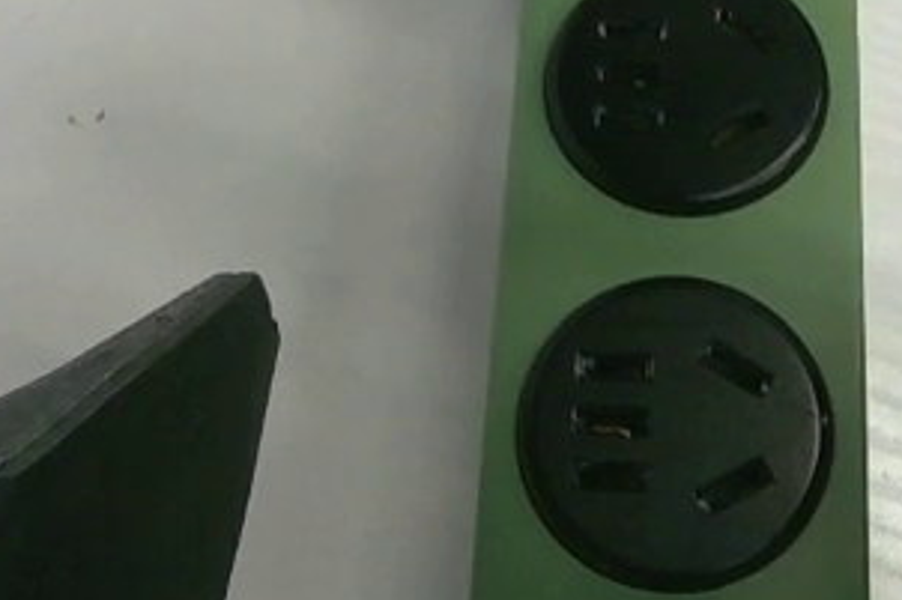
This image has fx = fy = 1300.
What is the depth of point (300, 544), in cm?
17.3
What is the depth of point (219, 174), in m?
0.193
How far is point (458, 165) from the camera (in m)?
0.196
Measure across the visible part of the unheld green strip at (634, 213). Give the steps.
True size ~ 4.4 cm
Opposite edges: (506, 213), (858, 213)
Size in the image = 858 - 506 = 352 px
